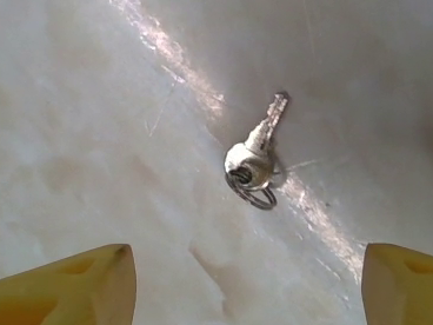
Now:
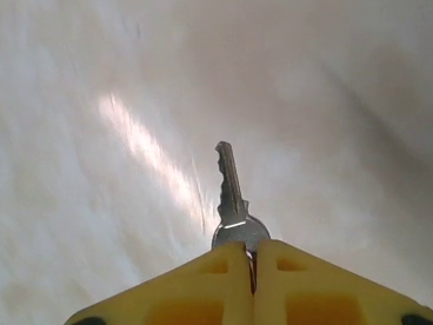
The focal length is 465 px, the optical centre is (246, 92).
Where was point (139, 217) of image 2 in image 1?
[226, 79]
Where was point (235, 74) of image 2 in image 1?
out of view
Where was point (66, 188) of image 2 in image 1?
[124, 40]
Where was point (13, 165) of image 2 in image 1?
[48, 7]
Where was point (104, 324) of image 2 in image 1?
on the gripper
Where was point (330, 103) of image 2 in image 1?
out of view
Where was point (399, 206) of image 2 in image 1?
out of view
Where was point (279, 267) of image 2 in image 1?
on the gripper
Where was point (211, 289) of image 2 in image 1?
on the gripper
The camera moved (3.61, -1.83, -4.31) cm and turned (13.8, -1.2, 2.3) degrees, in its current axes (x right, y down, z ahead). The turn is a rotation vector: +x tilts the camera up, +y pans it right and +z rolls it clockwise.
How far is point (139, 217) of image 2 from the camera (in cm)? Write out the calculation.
In image 1: (226, 79)
Lens distortion: small
Corrected for the turn = (226, 79) rotated by (-13.8, 1.2, -2.3) degrees = (237, 193)
Parallax in x = 237 - 139 = 98 px
Pixels from centre = 237 - 246 = -9 px
Depth = (focal length × move right - pixels from centre × move ahead) / parallax = (465 × 3.61 - (-9) × (-4.31)) / 98 = (1678.65 - 38.79) / 98 = 1639.86 / 98 = 16.7 cm
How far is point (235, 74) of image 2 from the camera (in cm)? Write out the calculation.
In image 1: out of view, so can't triangulate
Estimated depth ≈ 15.6 cm
